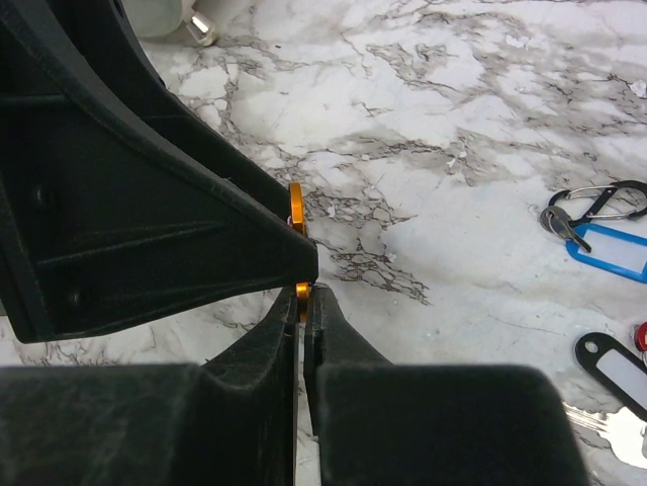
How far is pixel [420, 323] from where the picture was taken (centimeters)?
Its depth is about 23.0 cm.
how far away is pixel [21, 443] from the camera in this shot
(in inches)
Pixel [21, 443] sits about 1.2 in away.
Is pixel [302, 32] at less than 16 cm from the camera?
no
